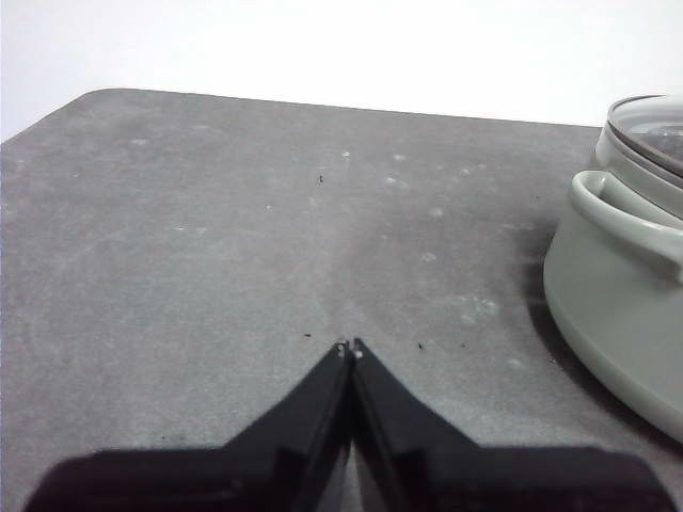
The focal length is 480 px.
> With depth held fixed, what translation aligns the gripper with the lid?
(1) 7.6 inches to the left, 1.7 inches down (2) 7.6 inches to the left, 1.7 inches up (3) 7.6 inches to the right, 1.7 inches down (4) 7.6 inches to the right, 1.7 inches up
(4)
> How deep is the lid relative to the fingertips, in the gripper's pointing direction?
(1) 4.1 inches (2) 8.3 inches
(2)
